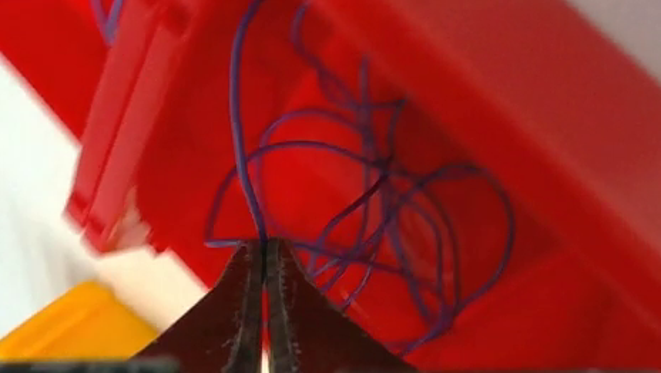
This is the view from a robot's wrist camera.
I'd like the distance from the camera to the point at (224, 197). Give it in millimeters. Leave out the unit.

257

Of the point at (375, 235) and the point at (552, 289), is the latter farther from the camera? Yes or no?

no

What distance separates the point at (470, 0) from the camera (millimeters)? Leave out the unit.

134

Figure out whether the point at (247, 318) or the point at (183, 282) is nearer the camera.

point at (247, 318)

Is the separation between the point at (386, 177) and the camera under 400 mm? Yes or no?

yes

From the point at (247, 318), how far is the point at (183, 282) (millimeters)? Leave out the unit.

258

